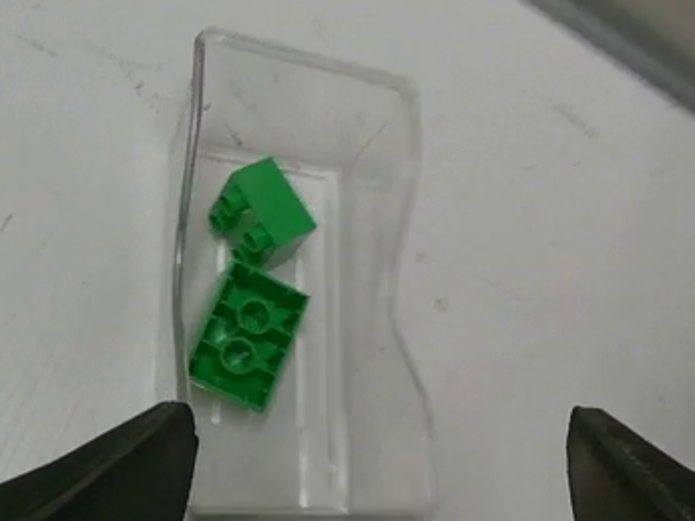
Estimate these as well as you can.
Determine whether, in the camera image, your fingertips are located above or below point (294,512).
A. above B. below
A
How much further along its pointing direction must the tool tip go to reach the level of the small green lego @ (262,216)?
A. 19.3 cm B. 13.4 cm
B
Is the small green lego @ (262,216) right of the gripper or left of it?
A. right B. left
B
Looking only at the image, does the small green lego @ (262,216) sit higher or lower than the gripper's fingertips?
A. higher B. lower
A
